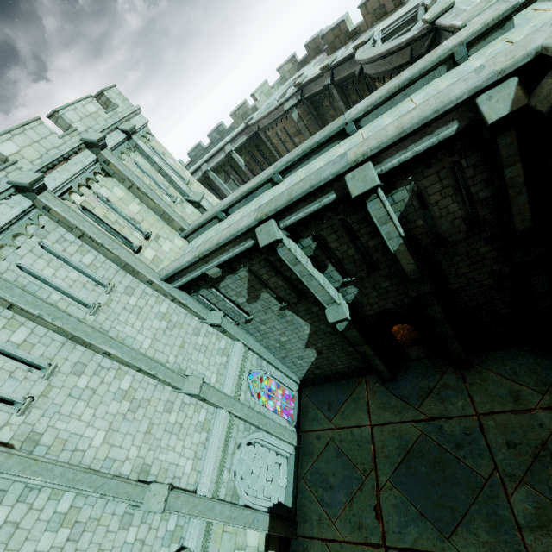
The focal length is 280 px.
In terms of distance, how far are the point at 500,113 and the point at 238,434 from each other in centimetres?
1334

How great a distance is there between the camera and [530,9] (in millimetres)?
7504

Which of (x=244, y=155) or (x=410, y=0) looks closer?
(x=410, y=0)

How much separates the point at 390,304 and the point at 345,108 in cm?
1589

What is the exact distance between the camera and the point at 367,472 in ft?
38.3

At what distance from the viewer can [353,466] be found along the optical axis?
1216cm

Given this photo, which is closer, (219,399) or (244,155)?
(219,399)

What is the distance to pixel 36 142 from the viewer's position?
9.73m

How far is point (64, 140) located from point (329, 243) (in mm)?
10871

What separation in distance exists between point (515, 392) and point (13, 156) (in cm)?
1945

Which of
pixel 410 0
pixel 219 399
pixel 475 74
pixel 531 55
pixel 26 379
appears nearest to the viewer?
pixel 531 55

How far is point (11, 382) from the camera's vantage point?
720cm

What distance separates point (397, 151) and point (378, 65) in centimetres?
965

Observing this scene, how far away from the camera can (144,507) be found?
26.2 feet

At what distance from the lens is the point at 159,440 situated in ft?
30.7

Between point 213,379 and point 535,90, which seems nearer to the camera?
point 535,90

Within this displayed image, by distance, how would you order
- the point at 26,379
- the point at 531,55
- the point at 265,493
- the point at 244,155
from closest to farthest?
the point at 531,55 → the point at 26,379 → the point at 265,493 → the point at 244,155

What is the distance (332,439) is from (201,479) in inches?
259

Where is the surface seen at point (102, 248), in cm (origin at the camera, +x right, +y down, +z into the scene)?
(-637, -100, 1012)

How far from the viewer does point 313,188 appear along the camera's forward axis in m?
7.75

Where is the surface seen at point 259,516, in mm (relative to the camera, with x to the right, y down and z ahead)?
(-652, 9308, 10695)

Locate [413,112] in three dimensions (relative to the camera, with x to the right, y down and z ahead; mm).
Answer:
(3308, -3930, 6637)

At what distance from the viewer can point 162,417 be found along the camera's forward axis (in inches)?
382
